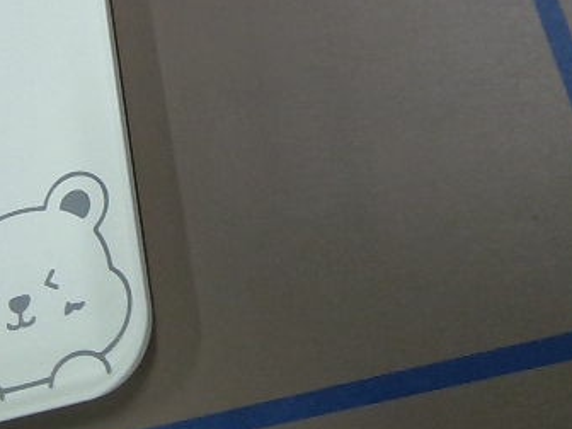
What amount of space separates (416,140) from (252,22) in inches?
4.12

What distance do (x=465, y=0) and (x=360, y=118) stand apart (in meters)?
0.073

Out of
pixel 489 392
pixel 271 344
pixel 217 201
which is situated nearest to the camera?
pixel 489 392

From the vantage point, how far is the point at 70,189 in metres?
0.391

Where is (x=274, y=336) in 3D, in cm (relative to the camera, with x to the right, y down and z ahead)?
(-0.5, 5.2, 34.5)

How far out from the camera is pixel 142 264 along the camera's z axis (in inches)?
14.31

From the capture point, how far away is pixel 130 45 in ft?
1.325

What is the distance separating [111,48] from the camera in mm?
397

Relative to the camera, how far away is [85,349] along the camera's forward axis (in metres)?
0.366

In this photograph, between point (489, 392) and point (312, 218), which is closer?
point (489, 392)

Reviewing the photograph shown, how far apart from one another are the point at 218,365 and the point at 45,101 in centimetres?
17.0

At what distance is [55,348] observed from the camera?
37.2 cm

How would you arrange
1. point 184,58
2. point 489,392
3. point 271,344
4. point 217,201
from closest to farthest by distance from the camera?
1. point 489,392
2. point 271,344
3. point 217,201
4. point 184,58

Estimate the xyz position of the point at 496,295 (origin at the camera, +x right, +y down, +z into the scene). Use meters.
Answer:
(0.085, 0.032, 0.323)

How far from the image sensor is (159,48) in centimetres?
39.8

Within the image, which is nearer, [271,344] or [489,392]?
[489,392]

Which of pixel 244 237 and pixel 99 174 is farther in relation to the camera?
pixel 99 174

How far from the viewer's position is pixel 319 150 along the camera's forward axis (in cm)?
35.9

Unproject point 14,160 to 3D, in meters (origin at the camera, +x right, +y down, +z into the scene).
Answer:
(-0.142, -0.028, 0.406)

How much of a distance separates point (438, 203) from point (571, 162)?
56 millimetres

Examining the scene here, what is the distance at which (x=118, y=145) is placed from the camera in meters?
0.388

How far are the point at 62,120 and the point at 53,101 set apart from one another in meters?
0.013

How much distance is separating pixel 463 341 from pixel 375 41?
0.463ft
